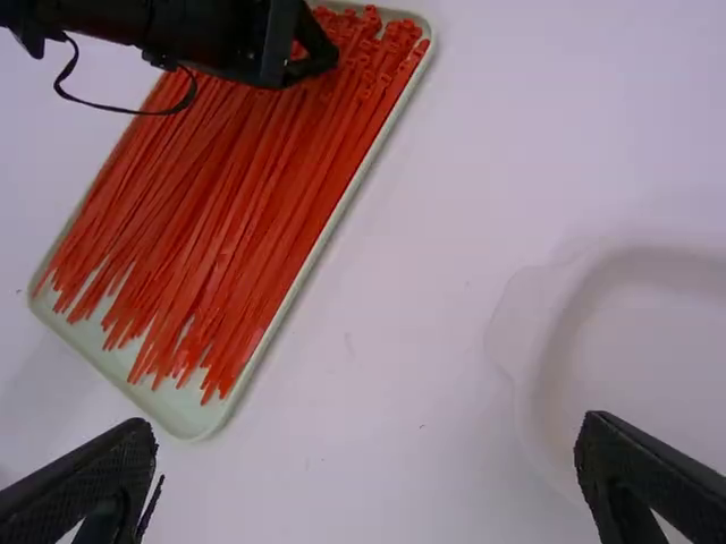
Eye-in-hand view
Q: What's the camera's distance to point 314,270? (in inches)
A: About 13 in
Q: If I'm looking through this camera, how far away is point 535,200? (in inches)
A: About 11 in
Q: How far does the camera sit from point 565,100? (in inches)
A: About 12 in
